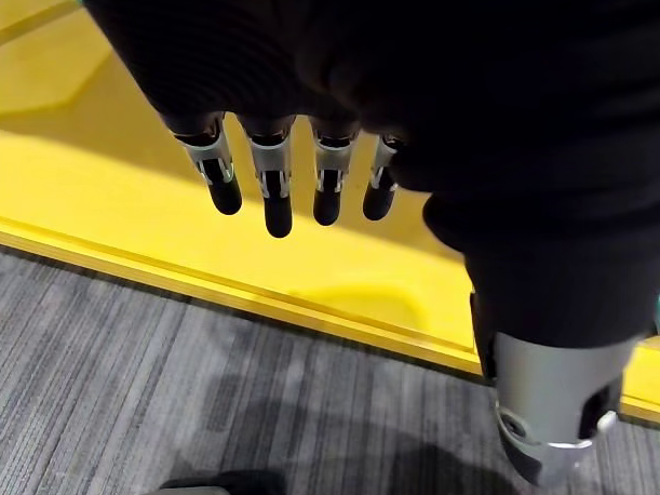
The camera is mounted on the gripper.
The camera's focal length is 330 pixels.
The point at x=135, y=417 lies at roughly 501 mm from the camera.
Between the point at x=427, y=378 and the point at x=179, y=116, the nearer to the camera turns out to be the point at x=179, y=116.
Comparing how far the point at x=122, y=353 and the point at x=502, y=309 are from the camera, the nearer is the point at x=502, y=309.
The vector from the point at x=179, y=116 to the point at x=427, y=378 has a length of 570 mm.
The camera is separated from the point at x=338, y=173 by 148 mm.
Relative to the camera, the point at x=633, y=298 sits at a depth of 57 mm.
